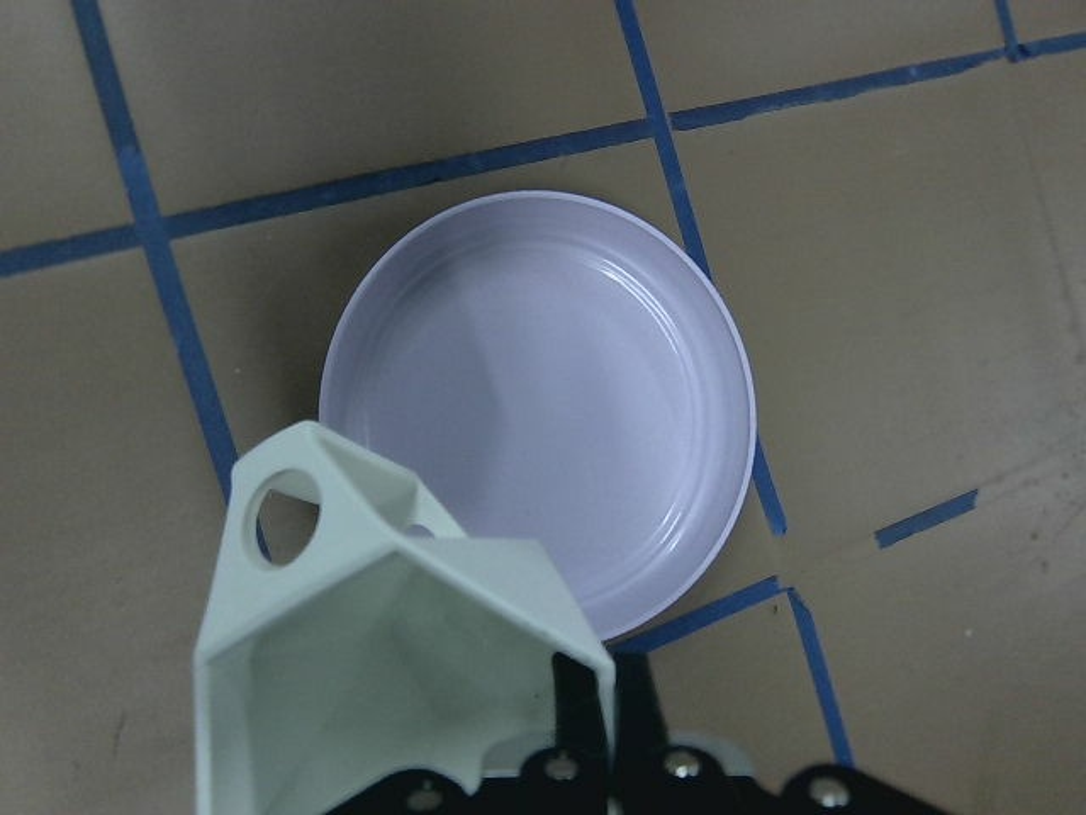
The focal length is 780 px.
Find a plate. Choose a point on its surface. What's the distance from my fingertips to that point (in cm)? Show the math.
Where the fingertips would meet: at (608, 692), depth ≈ 16.0 cm
Plate: at (533, 352), depth ≈ 36.2 cm
Forward = object depth - fingertip depth = 36.2 - 16.0 = 20.2 cm
Right of the fingertips ≈ -2.0 cm
Down from the fingertips ≈ -8.3 cm
Straight-line distance = √(forward² + right² + down²) = √(20.2² + (-2.0)² + (-8.3)²) = 21.9 cm
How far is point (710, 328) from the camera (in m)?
0.375
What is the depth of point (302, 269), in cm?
33.5
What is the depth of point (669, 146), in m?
0.392
